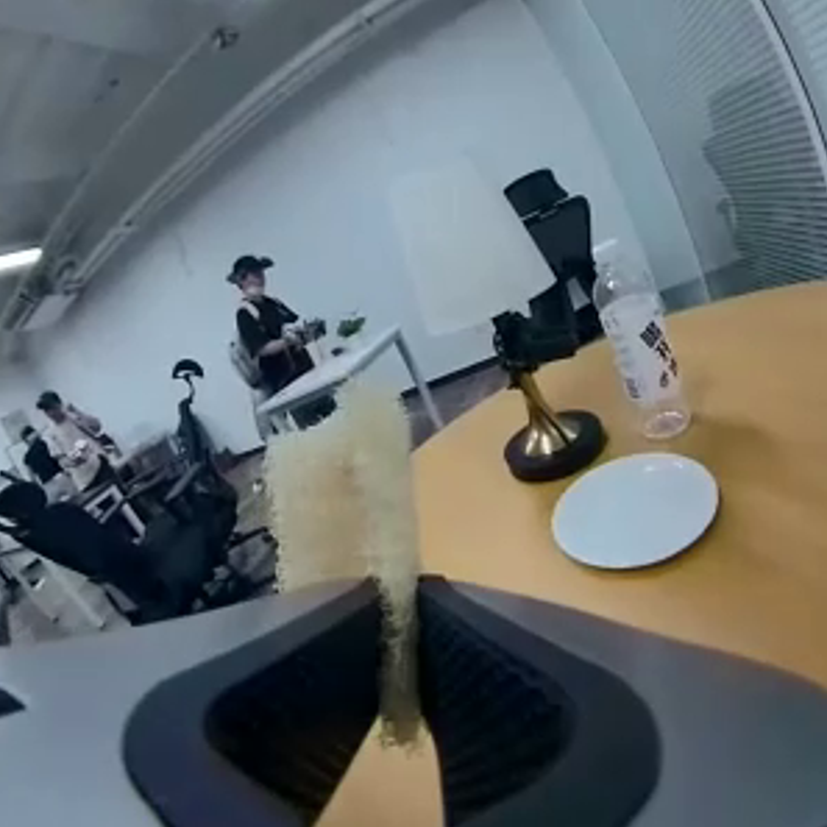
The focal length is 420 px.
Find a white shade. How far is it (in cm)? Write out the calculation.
Location: (474, 254)
Endpoints: (450, 165), (493, 315)
Apparent size = √((493 - 450)² + (315 - 165)²) = 156 px
Real size ≈ 16.1 cm
Depth = focal length × real size / apparent size = 420 × 16.1 / 156 = 43.3 cm
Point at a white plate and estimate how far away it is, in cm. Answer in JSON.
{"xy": [636, 513], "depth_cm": 35.1}
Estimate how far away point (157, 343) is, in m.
4.31
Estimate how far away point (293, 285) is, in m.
3.65
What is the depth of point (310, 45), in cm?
254.0
